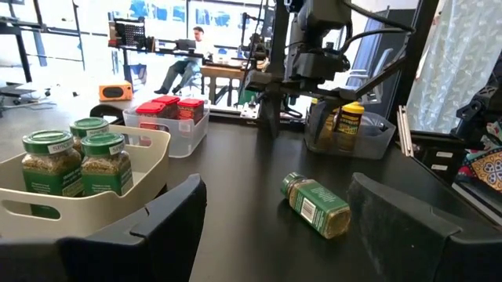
What's your best estimate of how long the green-lidded jar at pixel <318, 204> is? I need it in centimetres. Leave out the unit.
11.0
Measure the width of the green-lidded jar at pixel <318, 204> from the image. I need it in centimetres. Leave out the unit.
5.2
Work out how far the green lid at pixel <45, 141> is from the camera's viewpoint. I need it in centimetres. Leave out the unit.
28.2
Let me know the depth of the white bin at pixel <88, 212>. I need it in centimetres. Leave out the unit.
26.2
From the camera, how far is the green-lidded jar at pixel <318, 204>? I need it in centimetres. Leave out the unit.
33.9
